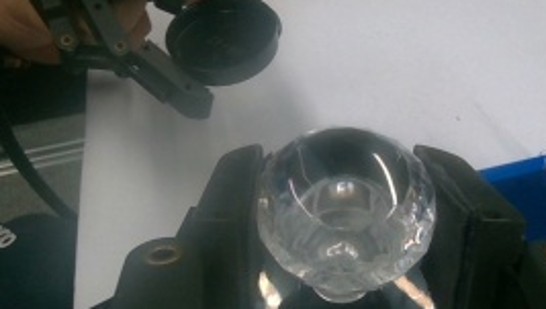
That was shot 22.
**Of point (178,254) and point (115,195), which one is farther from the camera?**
Point (115,195) sits farther back.

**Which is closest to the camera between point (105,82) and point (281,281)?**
Point (281,281) is in front.

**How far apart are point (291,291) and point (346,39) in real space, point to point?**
approx 31.5cm

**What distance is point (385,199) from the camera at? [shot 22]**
That's 8.0cm.

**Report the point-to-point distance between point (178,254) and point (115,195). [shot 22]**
I'd say 20.6cm.

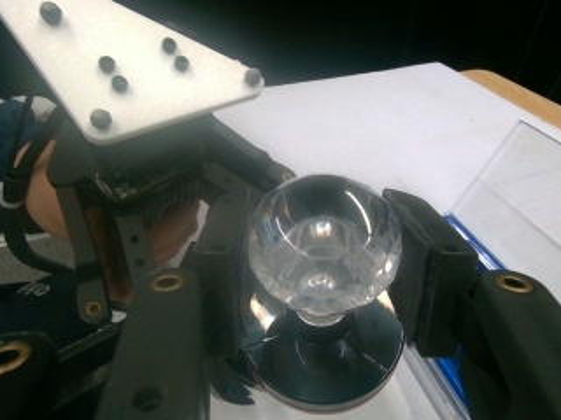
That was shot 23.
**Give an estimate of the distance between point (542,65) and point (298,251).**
approx 148.1cm

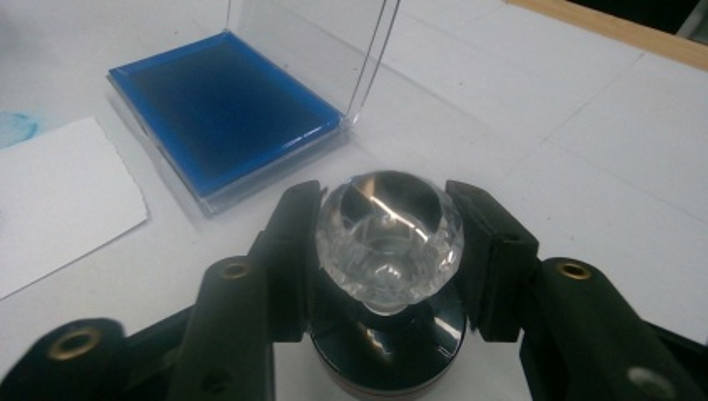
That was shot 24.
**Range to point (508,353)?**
It's 13.3cm away.

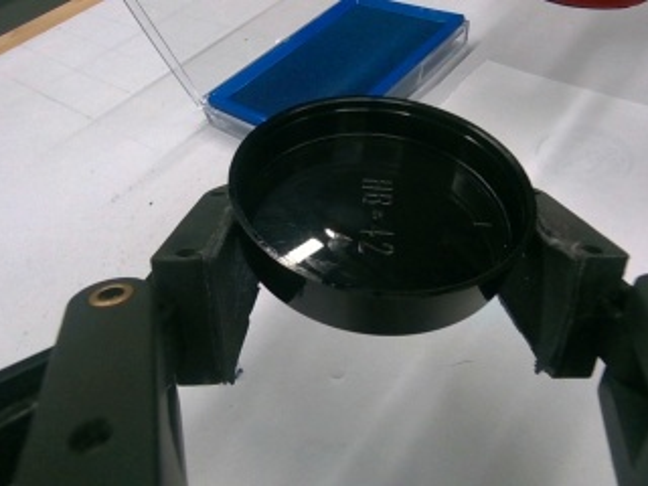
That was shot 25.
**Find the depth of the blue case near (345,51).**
Depth: 25.2cm.

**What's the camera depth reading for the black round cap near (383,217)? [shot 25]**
Close to 10.7cm.

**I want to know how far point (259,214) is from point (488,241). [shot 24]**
Estimated: 12.0cm.

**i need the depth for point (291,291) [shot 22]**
9.3cm from the camera.

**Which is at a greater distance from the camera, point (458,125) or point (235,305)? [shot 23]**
point (458,125)

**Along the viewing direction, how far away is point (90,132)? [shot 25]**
About 27.1cm.

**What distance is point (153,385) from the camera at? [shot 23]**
Maybe 4.9cm.

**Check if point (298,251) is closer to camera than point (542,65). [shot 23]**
Yes.

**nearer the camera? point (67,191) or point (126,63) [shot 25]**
Pretty sure it's point (67,191).

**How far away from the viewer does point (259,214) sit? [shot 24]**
I'd say 17.3cm.

